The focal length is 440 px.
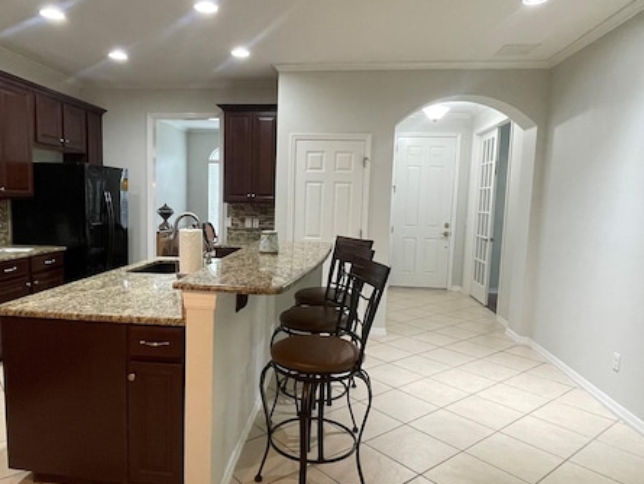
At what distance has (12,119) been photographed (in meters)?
3.68

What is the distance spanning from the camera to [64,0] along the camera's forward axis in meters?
2.89

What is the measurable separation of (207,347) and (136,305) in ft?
1.53

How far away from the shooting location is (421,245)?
7.12 metres

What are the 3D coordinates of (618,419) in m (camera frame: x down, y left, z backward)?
(1.16, -1.92, -3.09)

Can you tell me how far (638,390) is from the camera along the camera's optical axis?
2962 mm

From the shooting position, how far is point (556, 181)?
4.16 meters

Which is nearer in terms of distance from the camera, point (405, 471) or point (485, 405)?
point (405, 471)

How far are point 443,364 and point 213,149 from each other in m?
6.76

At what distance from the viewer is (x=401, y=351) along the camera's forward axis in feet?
13.7

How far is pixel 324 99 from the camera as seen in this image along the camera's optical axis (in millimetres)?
4446

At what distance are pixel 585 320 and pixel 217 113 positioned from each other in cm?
419

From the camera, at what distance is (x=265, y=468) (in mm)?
2261

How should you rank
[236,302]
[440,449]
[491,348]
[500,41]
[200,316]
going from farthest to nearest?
1. [491,348]
2. [500,41]
3. [440,449]
4. [236,302]
5. [200,316]

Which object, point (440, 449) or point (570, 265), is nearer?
point (440, 449)

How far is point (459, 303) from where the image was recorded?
6.27 m

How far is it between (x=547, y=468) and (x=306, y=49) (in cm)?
350

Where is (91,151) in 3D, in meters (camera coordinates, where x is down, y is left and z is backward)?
(-1.05, 2.68, -4.93)

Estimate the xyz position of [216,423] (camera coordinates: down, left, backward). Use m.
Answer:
(0.79, 0.47, -1.89)

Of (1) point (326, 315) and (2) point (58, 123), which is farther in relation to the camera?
(2) point (58, 123)

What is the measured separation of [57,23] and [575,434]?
463 centimetres

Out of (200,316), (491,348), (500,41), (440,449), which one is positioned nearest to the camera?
(200,316)

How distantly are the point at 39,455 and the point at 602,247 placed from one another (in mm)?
3760
